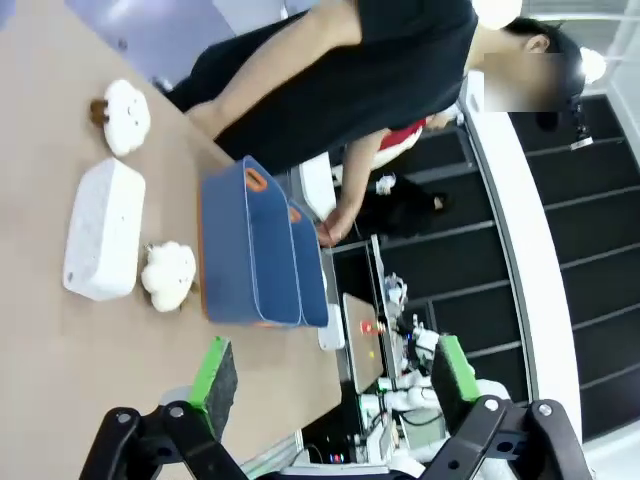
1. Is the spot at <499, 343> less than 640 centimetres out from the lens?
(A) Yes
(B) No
A
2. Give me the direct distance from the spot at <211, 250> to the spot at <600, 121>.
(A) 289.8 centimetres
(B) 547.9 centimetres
B
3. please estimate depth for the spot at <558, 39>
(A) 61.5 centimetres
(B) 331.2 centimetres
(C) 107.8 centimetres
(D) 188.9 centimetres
A
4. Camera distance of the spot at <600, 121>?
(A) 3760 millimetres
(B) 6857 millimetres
A
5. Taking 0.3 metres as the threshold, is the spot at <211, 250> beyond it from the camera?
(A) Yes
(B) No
A
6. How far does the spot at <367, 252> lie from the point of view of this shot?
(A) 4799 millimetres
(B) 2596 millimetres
A
